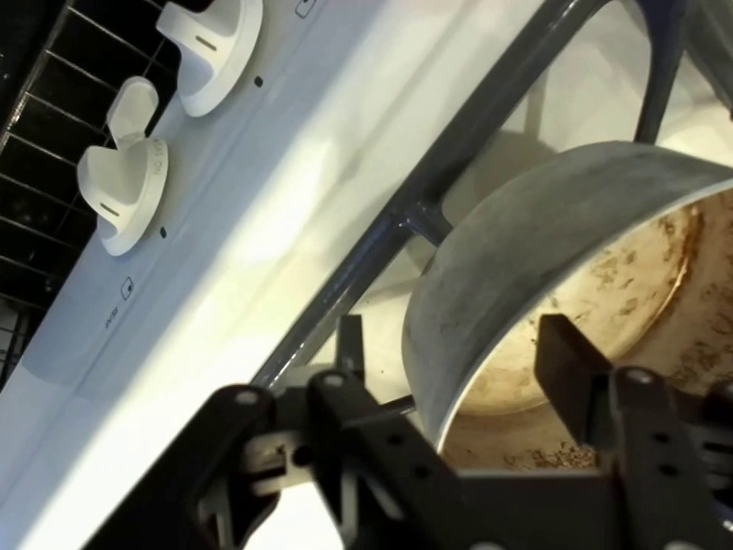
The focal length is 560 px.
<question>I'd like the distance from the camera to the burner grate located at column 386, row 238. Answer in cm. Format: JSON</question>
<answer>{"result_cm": 23.2}</answer>
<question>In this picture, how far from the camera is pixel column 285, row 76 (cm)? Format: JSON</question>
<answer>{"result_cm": 21.3}</answer>
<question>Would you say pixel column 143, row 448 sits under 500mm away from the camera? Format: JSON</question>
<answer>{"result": true}</answer>
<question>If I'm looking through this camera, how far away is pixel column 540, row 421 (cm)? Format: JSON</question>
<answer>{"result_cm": 27.0}</answer>
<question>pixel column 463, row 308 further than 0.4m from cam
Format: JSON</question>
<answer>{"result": false}</answer>
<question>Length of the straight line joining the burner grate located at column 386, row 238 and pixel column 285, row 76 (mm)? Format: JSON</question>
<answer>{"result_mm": 75}</answer>
